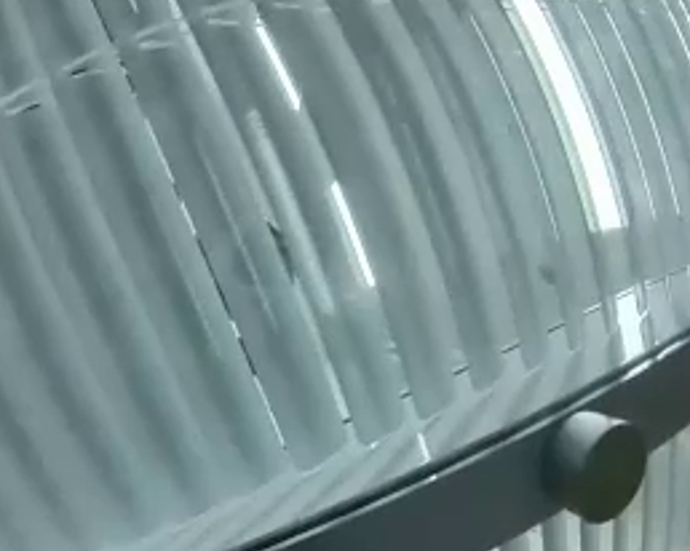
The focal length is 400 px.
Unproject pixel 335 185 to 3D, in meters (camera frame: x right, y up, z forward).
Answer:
(-0.003, 0.030, 0.143)

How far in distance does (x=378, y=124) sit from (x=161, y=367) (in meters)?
0.112

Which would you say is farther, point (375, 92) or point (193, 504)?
point (375, 92)

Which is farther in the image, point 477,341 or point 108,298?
point 477,341

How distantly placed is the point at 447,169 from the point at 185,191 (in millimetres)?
93

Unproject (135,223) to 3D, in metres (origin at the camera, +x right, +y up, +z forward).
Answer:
(-0.063, 0.019, 0.119)

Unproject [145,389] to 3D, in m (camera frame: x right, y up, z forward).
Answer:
(-0.062, -0.033, 0.112)

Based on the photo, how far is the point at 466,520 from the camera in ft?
0.339

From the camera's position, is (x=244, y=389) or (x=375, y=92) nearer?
(x=244, y=389)

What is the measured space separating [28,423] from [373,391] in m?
0.117

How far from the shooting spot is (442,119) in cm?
16.1

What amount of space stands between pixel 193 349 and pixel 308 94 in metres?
0.095

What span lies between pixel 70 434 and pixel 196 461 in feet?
0.141

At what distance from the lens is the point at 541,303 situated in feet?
0.545

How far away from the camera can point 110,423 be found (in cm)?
10.6

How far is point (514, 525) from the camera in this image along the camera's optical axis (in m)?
0.107

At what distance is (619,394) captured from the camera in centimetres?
12.7

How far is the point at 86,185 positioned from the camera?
4.56 inches

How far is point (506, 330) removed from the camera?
158 mm

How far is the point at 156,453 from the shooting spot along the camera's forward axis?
11.0 cm

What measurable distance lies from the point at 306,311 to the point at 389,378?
0.122 ft
